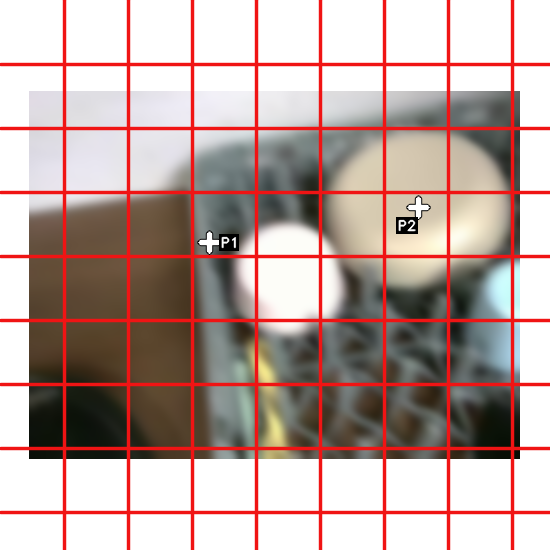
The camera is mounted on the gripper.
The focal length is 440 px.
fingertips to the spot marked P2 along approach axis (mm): 351
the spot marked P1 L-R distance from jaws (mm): left by 69
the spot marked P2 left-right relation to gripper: right
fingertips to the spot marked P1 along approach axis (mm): 374
